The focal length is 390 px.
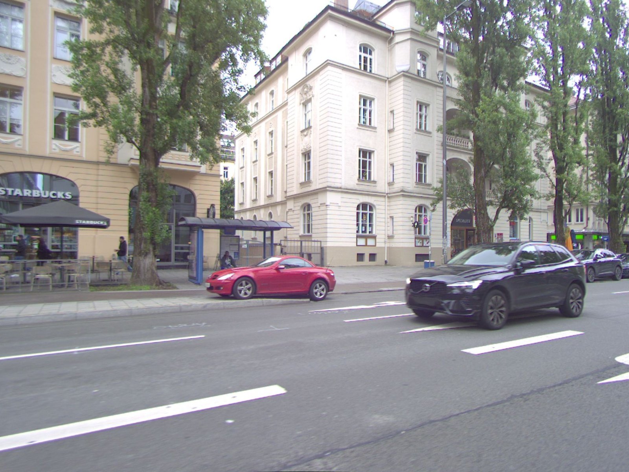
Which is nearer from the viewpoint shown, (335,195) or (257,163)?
(335,195)

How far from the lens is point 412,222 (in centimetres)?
2989

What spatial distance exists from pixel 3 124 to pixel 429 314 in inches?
838

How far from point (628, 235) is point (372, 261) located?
143 ft

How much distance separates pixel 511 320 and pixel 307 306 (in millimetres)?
4518

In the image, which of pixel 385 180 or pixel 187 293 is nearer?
pixel 187 293

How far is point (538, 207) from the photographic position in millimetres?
41713

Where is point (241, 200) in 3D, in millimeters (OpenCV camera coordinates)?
(-8399, -3943, 44411)

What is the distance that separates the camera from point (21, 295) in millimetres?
10026

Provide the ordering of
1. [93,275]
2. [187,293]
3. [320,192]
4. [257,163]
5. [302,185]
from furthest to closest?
[257,163] → [302,185] → [320,192] → [93,275] → [187,293]

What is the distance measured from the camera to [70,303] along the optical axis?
8929 mm

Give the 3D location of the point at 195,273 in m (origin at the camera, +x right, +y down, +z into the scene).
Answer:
(-4.70, 1.42, 15.16)

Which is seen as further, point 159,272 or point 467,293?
point 159,272

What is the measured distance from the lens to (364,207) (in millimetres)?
29589

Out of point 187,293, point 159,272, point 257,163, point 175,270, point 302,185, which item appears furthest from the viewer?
point 257,163

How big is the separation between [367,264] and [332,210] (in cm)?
457

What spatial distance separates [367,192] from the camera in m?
29.6

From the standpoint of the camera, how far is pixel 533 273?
795 centimetres

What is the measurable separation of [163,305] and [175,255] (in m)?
17.8

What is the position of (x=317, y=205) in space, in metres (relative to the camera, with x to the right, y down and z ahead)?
(0.25, -2.11, 28.37)

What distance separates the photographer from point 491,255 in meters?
9.91

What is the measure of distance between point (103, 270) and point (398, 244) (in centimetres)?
1986

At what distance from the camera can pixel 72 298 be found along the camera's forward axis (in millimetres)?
9797
